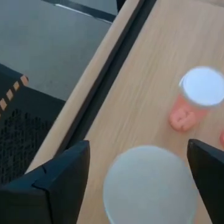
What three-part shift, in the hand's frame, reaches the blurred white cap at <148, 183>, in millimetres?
4 right, 8 down, 18 back
